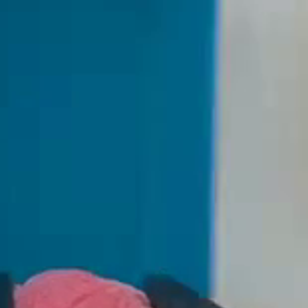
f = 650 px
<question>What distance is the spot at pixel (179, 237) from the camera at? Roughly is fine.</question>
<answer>Somewhere near 191 mm.</answer>
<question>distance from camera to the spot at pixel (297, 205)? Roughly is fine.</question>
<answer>Maybe 198 mm.</answer>
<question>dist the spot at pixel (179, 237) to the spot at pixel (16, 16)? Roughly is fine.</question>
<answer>That's roughly 84 mm.</answer>
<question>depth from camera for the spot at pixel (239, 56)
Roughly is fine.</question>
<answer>Its depth is about 208 mm.</answer>
